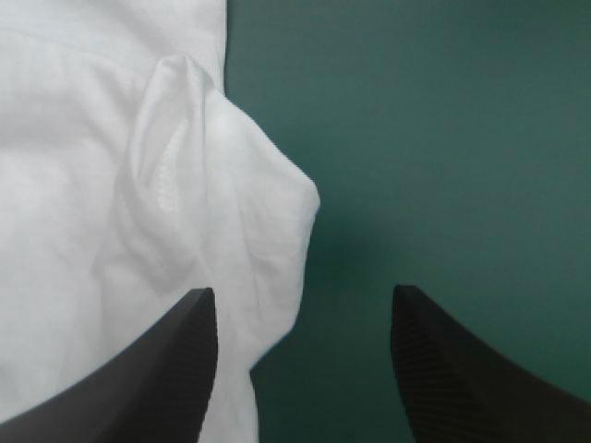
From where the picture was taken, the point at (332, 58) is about 0.189 m away.
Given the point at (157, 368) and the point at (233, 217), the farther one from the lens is the point at (233, 217).
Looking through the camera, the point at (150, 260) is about 0.188 m away.
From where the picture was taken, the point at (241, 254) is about 0.189 m away.
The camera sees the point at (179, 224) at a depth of 0.188 m.
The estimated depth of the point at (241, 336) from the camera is 0.191 m.
